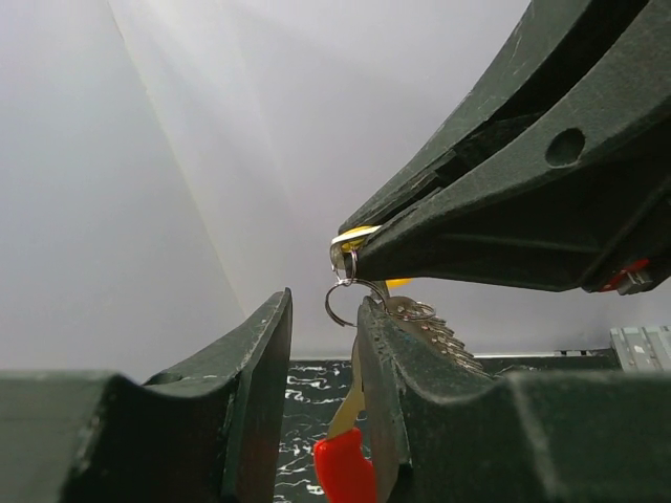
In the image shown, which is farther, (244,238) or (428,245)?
(244,238)

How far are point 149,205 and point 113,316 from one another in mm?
221

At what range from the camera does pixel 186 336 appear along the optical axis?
0.84 metres

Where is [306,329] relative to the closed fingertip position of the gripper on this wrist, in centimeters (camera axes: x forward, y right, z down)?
(78.4, -4.6, 15.2)

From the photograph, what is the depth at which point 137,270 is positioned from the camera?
0.76m

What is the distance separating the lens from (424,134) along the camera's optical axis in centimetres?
63.1

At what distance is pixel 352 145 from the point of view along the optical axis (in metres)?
0.68

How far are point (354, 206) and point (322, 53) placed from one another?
25.4 centimetres

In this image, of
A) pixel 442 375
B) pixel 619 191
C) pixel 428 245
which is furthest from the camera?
pixel 428 245

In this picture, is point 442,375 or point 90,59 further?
point 90,59

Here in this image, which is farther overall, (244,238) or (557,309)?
(244,238)

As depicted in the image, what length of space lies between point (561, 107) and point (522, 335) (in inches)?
28.69

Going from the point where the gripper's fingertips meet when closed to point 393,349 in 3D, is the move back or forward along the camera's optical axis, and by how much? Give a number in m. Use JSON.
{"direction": "back", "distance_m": 0.057}

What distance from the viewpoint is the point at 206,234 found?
2.998 ft

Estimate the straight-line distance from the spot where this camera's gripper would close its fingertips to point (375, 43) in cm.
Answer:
55.8

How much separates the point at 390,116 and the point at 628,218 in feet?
1.86

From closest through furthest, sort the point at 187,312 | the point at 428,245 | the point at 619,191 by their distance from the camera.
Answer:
the point at 619,191, the point at 428,245, the point at 187,312

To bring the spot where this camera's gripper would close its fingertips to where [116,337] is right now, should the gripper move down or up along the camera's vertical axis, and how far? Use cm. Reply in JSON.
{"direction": "down", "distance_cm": 12.7}

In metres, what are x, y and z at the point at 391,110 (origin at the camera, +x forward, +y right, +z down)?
(0.632, 0.098, -0.222)

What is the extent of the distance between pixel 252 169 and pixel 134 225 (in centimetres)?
24.3

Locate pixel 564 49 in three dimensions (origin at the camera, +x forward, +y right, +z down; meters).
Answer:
(0.101, 0.059, -0.051)

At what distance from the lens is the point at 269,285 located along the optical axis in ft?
3.00

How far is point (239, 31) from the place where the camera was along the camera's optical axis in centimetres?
66.4

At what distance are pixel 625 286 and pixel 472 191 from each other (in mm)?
65

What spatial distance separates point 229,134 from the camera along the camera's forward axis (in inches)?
30.13

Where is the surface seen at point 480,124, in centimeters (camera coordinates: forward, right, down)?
(11.7, 4.4, -3.7)

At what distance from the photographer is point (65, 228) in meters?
0.66
